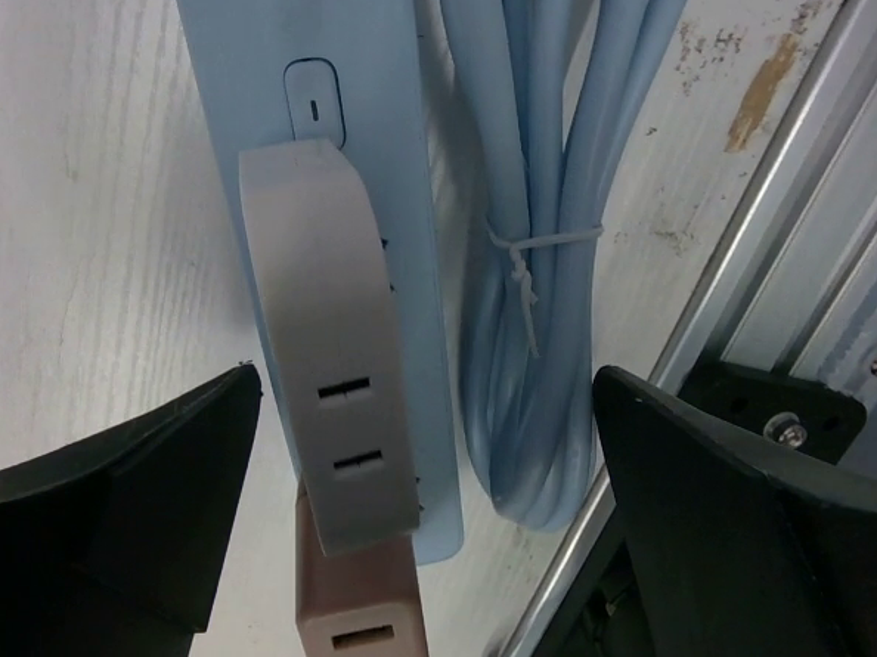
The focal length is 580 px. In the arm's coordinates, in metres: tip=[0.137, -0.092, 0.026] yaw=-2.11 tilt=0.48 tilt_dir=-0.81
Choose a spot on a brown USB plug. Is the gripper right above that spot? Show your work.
Brown USB plug: pixel (358, 609)
Where the gripper would land: (425, 381)
Offset right in the picture: about -0.019 m
Offset up in the picture: about -0.021 m
Picture right, in the arm's axes = (cos(yaw), sin(yaw)) = (cos(-2.11), sin(-2.11)) = (-0.513, -0.858)
Picture up, in the arm's axes = (-sin(yaw), cos(yaw)) = (0.858, -0.513)
Move = offset right * picture right + offset up * picture up = -0.019 * (-0.513, -0.858) + (-0.021) * (0.858, -0.513) = (-0.008, 0.027) m
Goal = tip + move = (0.137, -0.092) + (-0.008, 0.027) = (0.129, -0.065) m
Length of the move = sqrt((-0.008)^2 + 0.027^2) = 0.028 m
Lined up (within 0.02 m)? 0.028 >= 0.02, so no
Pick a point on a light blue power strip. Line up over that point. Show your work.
Light blue power strip: pixel (298, 33)
Where the gripper would land: (425, 381)
Offset right in the picture: about -0.024 m
Offset up in the picture: about 0.080 m
Picture right, in the arm's axes = (cos(yaw), sin(yaw)) = (cos(-2.11), sin(-2.11)) = (-0.513, -0.858)
Picture up, in the arm's axes = (-sin(yaw), cos(yaw)) = (0.858, -0.513)
Move = offset right * picture right + offset up * picture up = -0.024 * (-0.513, -0.858) + 0.080 * (0.858, -0.513) = (0.081, -0.020) m
Goal = tip + move = (0.137, -0.092) + (0.081, -0.020) = (0.218, -0.112) m
Length of the move = sqrt(0.081^2 + (-0.020)^2) = 0.083 m
Lined up to begin with (within 0.02 m)? 0.083 >= 0.02, so no
